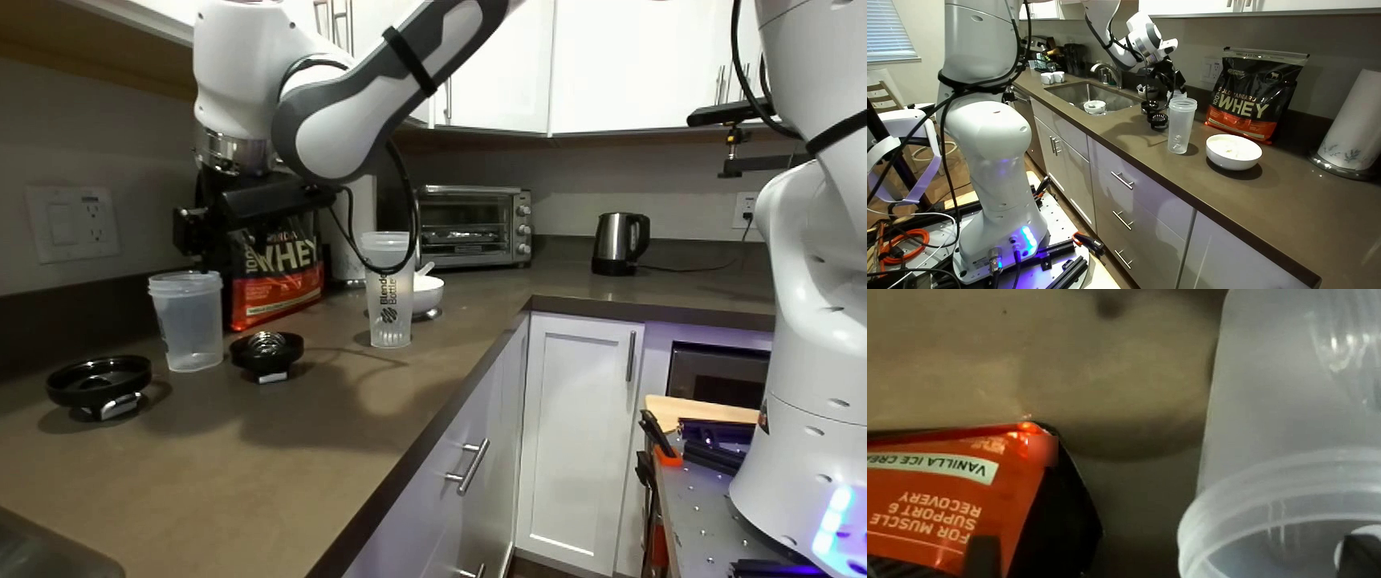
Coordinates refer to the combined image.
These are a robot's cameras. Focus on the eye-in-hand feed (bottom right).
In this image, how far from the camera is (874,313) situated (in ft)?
1.03

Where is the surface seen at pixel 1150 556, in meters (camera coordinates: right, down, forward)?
(0.018, 0.083, 0.445)

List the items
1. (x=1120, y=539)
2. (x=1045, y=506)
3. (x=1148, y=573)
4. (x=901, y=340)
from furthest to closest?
(x=1148, y=573) > (x=1120, y=539) > (x=1045, y=506) > (x=901, y=340)

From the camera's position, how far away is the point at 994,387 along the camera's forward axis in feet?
1.12

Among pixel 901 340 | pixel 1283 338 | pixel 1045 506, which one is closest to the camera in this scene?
pixel 1283 338

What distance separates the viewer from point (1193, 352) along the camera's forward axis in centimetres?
31.3

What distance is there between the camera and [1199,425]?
13.72 inches

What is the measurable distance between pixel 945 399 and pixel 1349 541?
24.6cm

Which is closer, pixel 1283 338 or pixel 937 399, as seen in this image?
pixel 1283 338

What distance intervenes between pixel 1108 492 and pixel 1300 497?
22.9 centimetres

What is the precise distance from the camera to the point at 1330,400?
7.93 inches

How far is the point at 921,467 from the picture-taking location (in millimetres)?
340

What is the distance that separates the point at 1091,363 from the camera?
12.73 inches

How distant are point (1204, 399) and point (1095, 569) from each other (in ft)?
0.60

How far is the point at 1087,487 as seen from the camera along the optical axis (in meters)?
0.40

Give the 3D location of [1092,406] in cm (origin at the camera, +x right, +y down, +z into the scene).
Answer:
(-1.7, -1.4, 34.6)

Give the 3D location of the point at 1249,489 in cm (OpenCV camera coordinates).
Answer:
(3.3, 1.6, 18.5)

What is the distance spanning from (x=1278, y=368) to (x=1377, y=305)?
4.8cm

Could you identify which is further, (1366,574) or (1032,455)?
(1032,455)

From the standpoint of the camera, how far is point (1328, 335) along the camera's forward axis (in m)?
0.23

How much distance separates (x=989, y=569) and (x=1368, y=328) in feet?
0.50

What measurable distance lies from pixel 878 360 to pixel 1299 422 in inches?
8.94

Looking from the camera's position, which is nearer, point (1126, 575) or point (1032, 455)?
point (1032, 455)
